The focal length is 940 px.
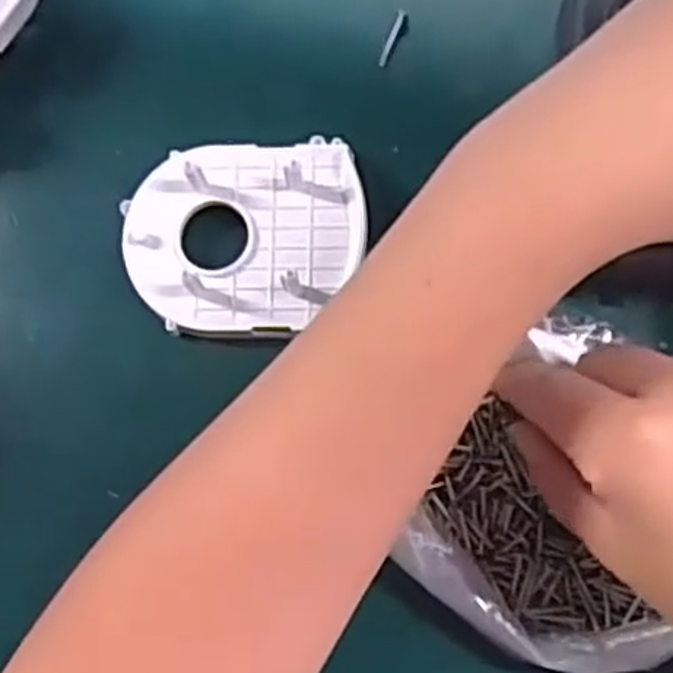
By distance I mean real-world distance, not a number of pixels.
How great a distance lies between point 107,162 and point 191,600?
171 millimetres

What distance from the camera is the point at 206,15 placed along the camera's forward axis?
0.36 m

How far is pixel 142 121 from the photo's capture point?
34.9 centimetres

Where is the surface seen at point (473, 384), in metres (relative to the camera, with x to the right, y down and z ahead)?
(0.034, 0.013, 0.238)

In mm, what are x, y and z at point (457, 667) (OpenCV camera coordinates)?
(41, 112, 303)

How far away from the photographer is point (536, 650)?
0.28 metres

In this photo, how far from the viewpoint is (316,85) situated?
13.77 inches

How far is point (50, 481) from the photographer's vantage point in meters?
0.33

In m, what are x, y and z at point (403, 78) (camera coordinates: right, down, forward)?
(0.023, -0.088, 0.351)

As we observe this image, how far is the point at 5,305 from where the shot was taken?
0.34m

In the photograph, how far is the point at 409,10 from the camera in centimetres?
35.5

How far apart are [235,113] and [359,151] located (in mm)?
48

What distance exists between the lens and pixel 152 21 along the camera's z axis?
0.36 metres

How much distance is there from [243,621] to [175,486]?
0.135ft

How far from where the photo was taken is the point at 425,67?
0.35 m
